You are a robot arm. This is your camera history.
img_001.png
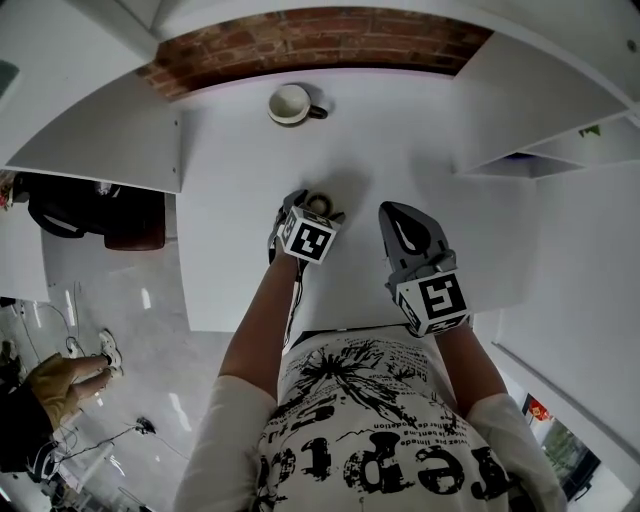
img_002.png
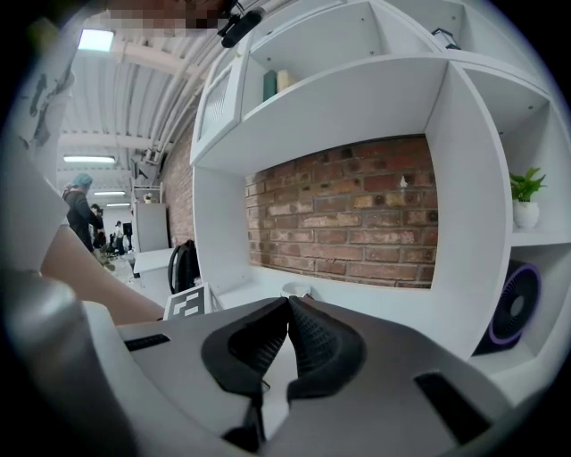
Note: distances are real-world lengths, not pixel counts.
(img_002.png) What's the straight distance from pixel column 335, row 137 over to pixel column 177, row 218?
Approx. 2.112 m
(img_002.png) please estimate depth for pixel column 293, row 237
Approx. 0.588 m
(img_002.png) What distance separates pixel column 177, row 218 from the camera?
Approx. 1.602 m
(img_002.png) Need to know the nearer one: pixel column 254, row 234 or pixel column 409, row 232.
Pixel column 409, row 232
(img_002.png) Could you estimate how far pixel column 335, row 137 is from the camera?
Approx. 0.336 m
